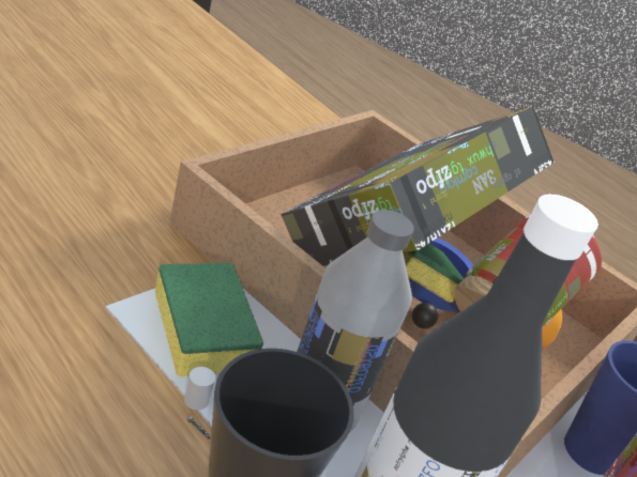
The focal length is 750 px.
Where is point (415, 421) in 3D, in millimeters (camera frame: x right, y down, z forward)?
(54, 101, 411)

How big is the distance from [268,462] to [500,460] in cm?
13.5

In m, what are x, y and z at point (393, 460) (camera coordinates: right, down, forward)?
(0.043, 0.128, 0.432)

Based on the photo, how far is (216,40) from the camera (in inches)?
46.01

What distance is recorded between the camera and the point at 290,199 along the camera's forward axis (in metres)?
0.855

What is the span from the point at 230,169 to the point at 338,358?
0.292m

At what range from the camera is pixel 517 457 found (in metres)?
0.591

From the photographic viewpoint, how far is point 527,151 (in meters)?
0.697

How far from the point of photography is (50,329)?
0.617 metres

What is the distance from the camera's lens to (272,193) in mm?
851

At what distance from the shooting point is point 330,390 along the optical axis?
507mm

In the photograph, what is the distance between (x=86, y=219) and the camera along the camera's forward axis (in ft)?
2.429

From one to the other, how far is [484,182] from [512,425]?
30.4 cm

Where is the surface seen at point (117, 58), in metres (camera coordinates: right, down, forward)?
(-0.274, -0.245, 1.031)

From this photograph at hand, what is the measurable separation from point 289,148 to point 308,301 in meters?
0.228

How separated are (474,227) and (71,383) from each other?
0.484 m

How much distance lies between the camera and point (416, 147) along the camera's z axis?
80.4 centimetres
